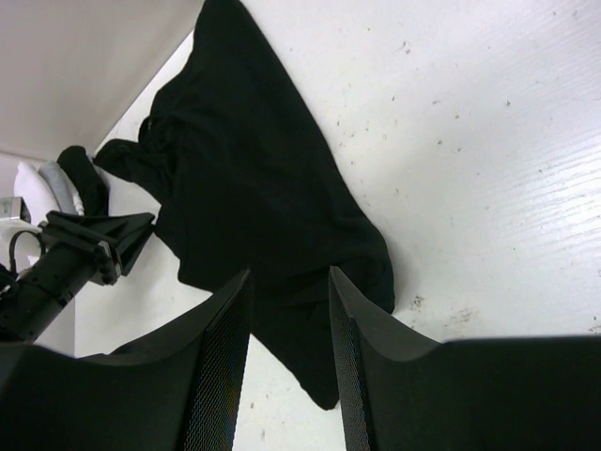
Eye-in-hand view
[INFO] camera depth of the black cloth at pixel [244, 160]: 37 cm
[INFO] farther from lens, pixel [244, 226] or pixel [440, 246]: pixel [244, 226]
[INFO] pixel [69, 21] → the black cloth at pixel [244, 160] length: 38 cm
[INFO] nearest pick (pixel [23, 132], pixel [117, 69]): pixel [117, 69]
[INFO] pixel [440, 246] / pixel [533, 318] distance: 7 cm
